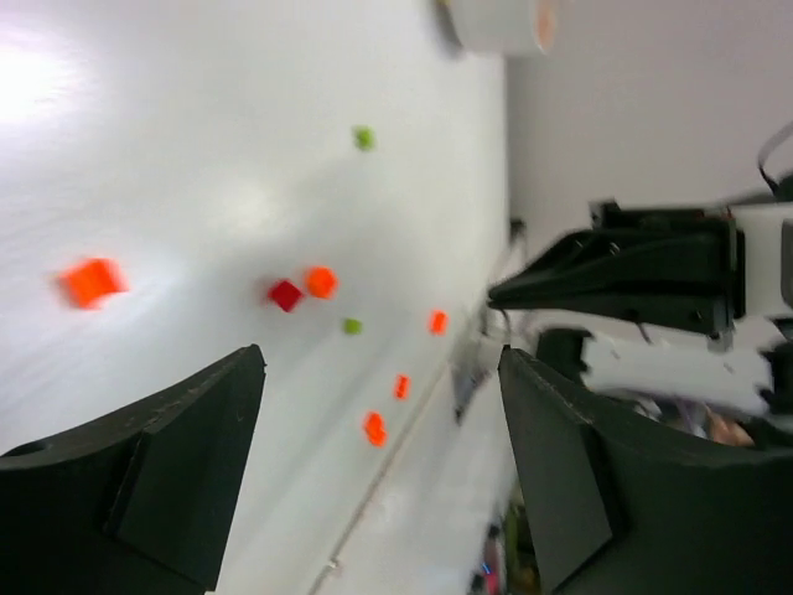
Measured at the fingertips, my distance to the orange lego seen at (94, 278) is 13.7 cm.
